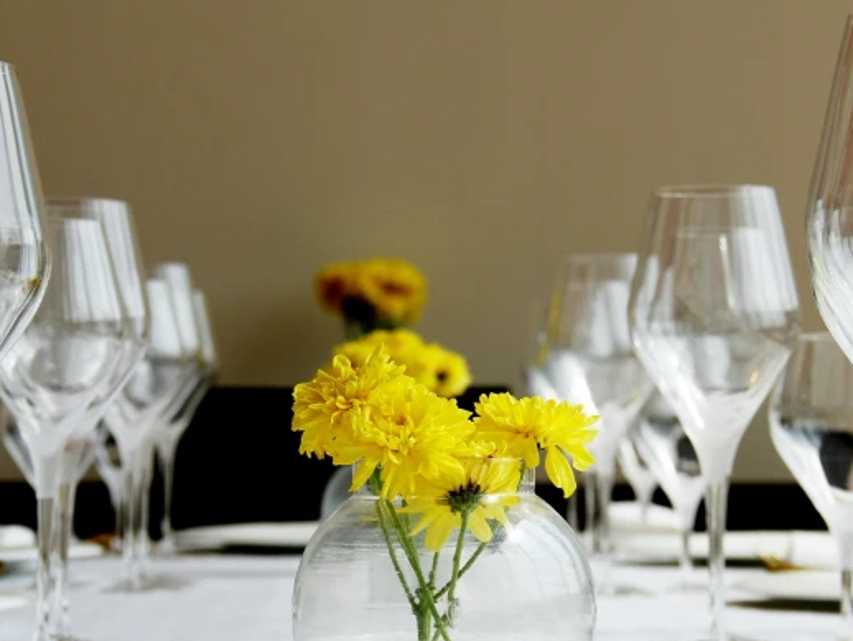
- The white plate seen at (247,536) and the round glass vase seen at (445,628): which is further from the camera?
- The white plate
